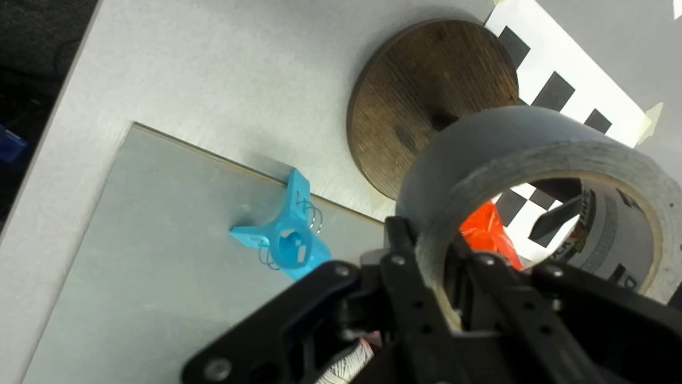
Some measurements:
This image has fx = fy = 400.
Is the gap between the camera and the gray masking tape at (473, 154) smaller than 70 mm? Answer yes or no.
no
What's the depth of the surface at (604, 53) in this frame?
~420 mm
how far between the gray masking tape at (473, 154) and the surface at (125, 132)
~266 mm
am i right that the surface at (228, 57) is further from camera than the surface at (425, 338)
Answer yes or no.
yes
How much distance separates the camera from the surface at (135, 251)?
~339 mm
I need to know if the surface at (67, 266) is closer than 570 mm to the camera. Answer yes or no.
yes
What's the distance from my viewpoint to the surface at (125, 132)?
~300 mm
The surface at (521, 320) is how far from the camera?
~91 mm
